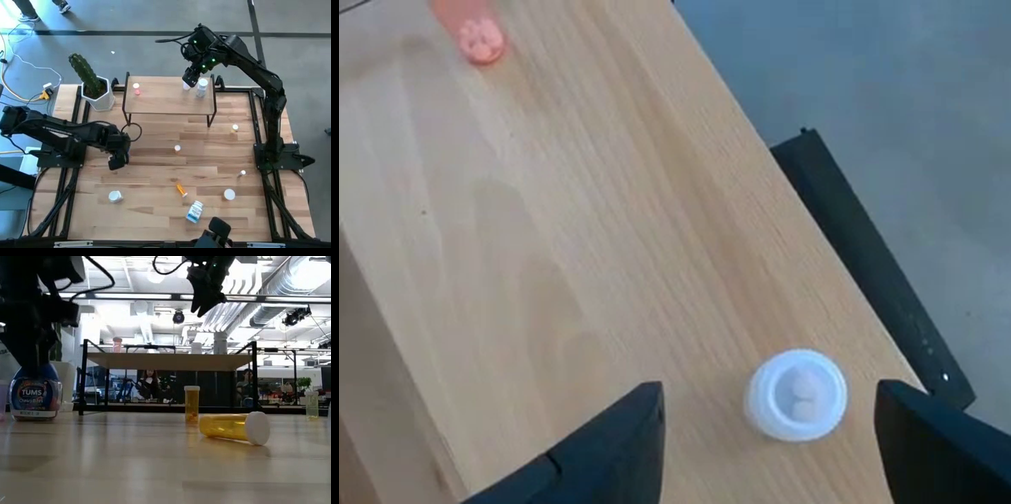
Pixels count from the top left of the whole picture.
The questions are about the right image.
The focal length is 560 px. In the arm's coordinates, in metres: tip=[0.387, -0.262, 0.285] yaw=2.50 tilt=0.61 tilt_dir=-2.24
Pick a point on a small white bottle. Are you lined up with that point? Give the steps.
Small white bottle: at (799, 393)
Where the gripper would land if it went straight down: (744, 431)
Error right in the picture ≈ 0.017 m
Error up in the picture ≈ 0.010 m
Picture right, in the arm's axes = (cos(yaw), sin(yaw)) = (cos(2.50), sin(2.50)) = (-0.801, 0.598)
Picture up, in the arm's axes = (-sin(yaw), cos(yaw)) = (-0.598, -0.801)
Move = error right × picture right + error up × picture up = 0.017 × (-0.801, 0.598) + 0.010 × (-0.598, -0.801) = (-0.020, 0.002) m
Target = tip + move = (0.387, -0.262) + (-0.020, 0.002) = (0.367, -0.260) m
Length of the move = √((-0.020)² + 0.002²) = 0.02010 m
Lined up (within 0.02 m)? 0.02010 ≥ 0.02, so no
